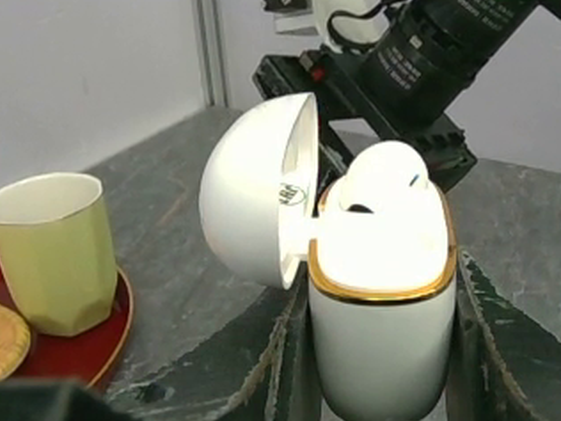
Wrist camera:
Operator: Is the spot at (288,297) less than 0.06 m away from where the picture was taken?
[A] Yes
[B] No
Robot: [B]
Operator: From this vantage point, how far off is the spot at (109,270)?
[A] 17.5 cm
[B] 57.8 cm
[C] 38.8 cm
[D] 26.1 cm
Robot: [B]
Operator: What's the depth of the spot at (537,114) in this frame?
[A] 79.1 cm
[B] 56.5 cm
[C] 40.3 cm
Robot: [A]
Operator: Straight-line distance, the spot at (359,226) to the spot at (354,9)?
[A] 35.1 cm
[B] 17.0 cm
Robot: [A]
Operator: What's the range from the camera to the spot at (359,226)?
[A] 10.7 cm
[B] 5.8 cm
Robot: [A]
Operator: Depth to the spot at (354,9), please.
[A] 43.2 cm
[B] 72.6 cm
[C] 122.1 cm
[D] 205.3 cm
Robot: [A]
